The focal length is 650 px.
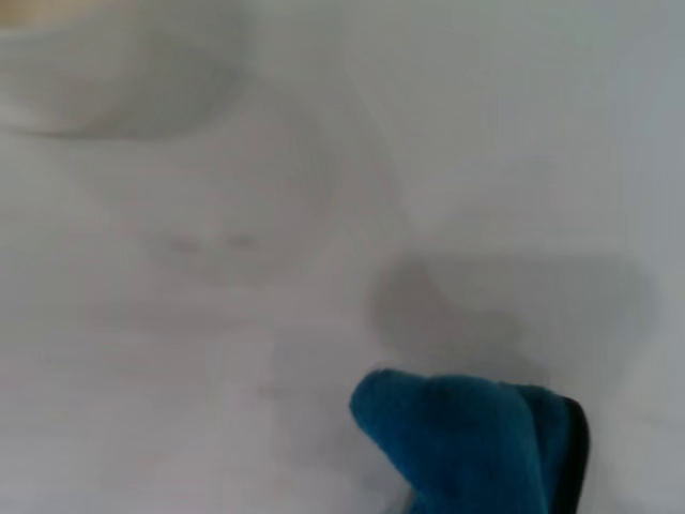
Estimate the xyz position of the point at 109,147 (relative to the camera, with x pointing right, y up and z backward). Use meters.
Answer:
(-0.073, 0.034, -0.200)

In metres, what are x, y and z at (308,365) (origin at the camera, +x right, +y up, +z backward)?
(-0.013, -0.035, -0.212)

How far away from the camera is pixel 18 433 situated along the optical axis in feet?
0.664

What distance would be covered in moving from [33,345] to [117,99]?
0.080 meters

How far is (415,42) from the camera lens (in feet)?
0.684

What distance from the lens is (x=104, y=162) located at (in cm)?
20.0

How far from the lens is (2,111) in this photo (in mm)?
194

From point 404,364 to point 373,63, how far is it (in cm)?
9.8

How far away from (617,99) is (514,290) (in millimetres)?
72

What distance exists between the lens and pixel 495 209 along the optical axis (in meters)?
0.217

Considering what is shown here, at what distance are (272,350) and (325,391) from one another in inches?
0.87

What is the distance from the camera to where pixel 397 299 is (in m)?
0.216

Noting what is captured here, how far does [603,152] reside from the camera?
21.9 centimetres

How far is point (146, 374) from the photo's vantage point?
8.10 inches

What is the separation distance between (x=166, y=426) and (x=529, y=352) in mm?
123

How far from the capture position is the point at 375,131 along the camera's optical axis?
209 millimetres

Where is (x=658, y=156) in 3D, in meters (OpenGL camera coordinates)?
(0.103, 0.034, -0.219)

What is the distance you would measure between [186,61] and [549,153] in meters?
0.121
